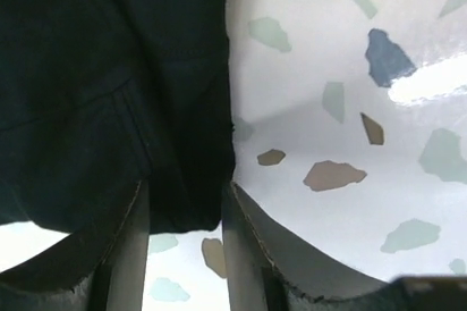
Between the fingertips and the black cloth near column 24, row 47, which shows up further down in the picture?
the fingertips
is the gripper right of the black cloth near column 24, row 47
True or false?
true
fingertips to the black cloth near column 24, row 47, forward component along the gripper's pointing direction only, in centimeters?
~4.2 cm
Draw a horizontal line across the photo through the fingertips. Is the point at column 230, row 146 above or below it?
above
